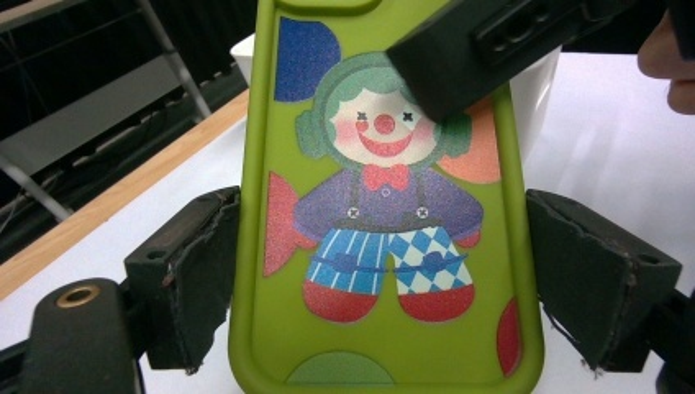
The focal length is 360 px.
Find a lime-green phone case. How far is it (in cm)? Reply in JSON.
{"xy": [384, 304], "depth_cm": 8.2}
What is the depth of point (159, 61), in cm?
158.0
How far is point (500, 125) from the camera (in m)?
0.092
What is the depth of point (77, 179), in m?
1.730
